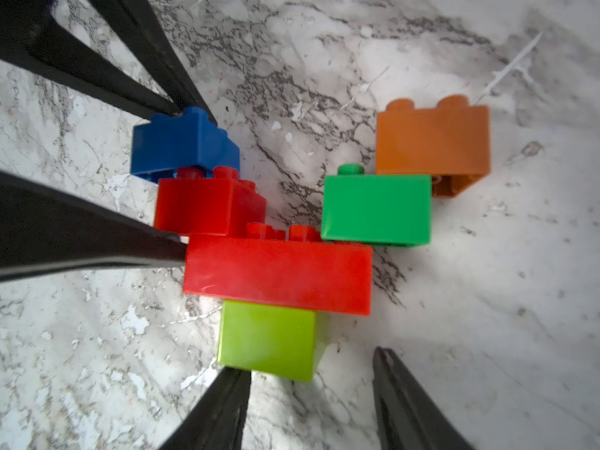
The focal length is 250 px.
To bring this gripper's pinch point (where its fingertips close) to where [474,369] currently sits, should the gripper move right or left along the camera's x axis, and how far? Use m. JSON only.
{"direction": "right", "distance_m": 0.061}

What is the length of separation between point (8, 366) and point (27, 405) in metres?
0.02

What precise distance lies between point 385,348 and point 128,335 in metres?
0.12

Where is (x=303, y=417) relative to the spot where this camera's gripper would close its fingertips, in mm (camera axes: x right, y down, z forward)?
(-1, 23, 8)

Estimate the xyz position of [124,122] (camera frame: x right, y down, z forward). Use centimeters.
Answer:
(-10.0, -5.5, 14.6)

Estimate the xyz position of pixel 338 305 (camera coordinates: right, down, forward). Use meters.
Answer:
(0.011, 0.022, 0.074)

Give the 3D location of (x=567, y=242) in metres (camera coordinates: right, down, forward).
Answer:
(0.097, 0.006, 0.088)

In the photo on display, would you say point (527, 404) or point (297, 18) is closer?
point (527, 404)

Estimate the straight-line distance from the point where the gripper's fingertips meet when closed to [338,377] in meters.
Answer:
0.02

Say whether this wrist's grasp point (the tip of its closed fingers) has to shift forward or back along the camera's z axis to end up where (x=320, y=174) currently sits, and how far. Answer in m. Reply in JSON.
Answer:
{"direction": "forward", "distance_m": 0.018}

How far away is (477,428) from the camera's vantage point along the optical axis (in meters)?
0.09

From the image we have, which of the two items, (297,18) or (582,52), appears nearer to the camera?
(582,52)

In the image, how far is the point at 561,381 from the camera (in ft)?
0.28

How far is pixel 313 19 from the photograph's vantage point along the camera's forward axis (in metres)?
0.12

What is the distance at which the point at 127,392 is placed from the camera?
12.5 cm

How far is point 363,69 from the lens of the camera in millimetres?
115

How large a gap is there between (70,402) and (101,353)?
2.9 cm

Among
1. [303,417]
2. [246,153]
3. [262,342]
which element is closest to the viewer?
[262,342]

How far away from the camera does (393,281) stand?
10.1 centimetres

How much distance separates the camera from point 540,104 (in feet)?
0.31

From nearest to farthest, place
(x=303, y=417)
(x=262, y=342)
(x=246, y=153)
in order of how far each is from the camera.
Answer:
(x=262, y=342) → (x=303, y=417) → (x=246, y=153)

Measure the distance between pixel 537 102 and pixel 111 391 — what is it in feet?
0.74

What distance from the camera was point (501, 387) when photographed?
0.289 ft

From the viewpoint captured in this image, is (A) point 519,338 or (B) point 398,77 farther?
(B) point 398,77

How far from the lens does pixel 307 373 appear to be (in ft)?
0.24

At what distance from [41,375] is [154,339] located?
0.239ft

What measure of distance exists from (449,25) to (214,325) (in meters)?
0.16
